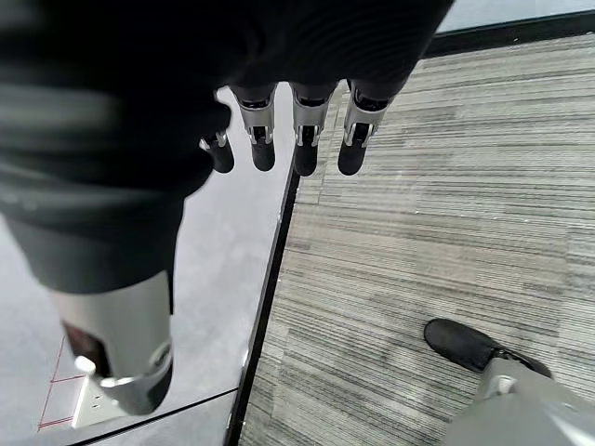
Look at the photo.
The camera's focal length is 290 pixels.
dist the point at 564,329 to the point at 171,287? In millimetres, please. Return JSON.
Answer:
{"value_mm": 646}
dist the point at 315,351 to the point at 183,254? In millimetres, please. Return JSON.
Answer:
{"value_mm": 398}
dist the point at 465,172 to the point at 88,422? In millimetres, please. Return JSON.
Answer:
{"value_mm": 782}
